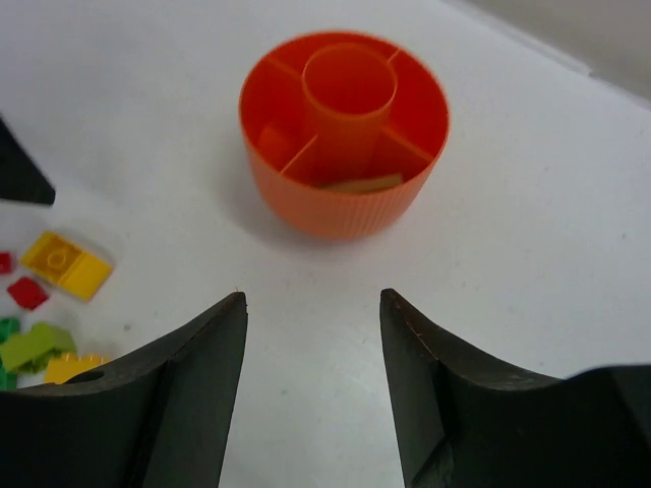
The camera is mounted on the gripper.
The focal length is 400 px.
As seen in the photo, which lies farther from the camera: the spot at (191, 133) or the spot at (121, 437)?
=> the spot at (191, 133)
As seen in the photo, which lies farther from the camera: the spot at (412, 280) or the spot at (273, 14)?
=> the spot at (273, 14)
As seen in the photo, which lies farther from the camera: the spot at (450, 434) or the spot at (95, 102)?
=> the spot at (95, 102)
